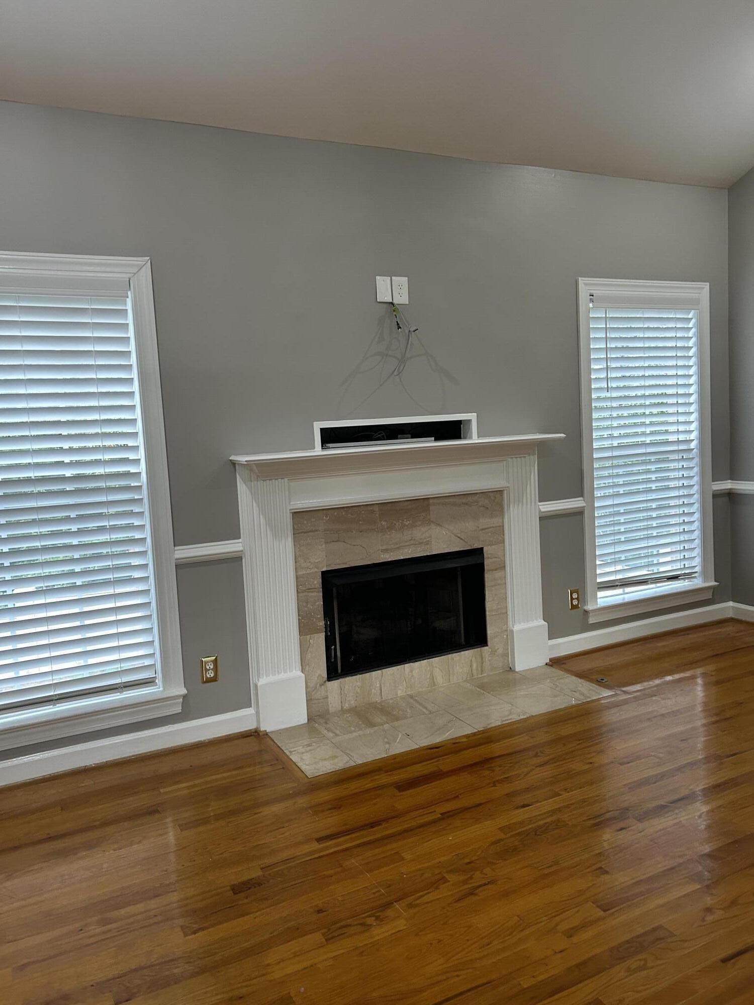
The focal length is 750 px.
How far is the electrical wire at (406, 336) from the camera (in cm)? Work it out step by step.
Opposite edges: (397, 305), (398, 378)
Actual size ≈ 36.5 cm
Size in pixels = √((398 − 397)² + (378 − 305)²) = 73 px
Depth = focal length × actual size ÷ size in pixels = 750 × 36.5 ÷ 73 = 375.0 cm
